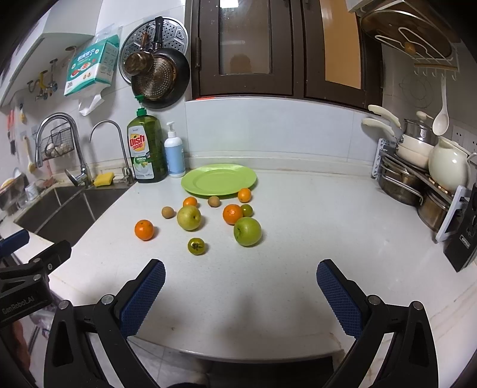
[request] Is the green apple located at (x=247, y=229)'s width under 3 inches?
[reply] yes
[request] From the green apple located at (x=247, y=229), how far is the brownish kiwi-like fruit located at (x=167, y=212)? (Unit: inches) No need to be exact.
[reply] ~8 inches
